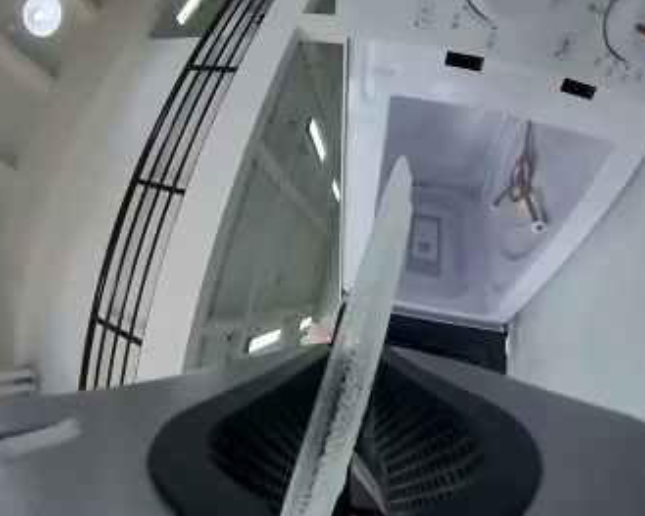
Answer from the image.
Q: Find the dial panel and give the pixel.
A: x=555, y=2
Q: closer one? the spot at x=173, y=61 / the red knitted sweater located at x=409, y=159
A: No red knitted sweater in view.
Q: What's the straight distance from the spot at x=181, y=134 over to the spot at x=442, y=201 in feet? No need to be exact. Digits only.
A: 10
